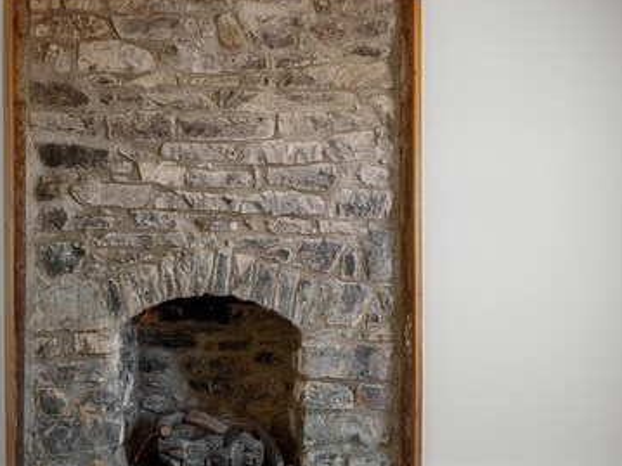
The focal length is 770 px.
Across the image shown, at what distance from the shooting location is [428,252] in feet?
11.2

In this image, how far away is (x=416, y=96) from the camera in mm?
3337

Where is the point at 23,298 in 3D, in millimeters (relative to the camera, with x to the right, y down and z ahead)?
(-1233, 283, 3171)

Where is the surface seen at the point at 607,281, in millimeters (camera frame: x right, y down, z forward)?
(1281, 212, 3532)

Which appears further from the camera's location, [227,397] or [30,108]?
[227,397]

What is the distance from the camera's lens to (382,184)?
338cm

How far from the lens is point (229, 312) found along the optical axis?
3.70 m

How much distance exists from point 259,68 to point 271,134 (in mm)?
289

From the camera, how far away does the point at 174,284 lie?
3234mm

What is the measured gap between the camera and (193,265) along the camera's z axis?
3.24 m

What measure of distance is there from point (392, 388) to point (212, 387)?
2.93ft

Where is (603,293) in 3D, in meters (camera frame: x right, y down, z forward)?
(1.27, 0.26, 3.53)

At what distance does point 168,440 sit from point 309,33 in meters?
1.94

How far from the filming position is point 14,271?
3146mm

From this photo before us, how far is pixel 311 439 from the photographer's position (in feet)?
11.0

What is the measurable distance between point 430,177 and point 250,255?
85 centimetres

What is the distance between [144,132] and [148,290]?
2.21ft

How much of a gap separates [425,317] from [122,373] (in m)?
1.36

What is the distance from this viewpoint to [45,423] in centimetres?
318
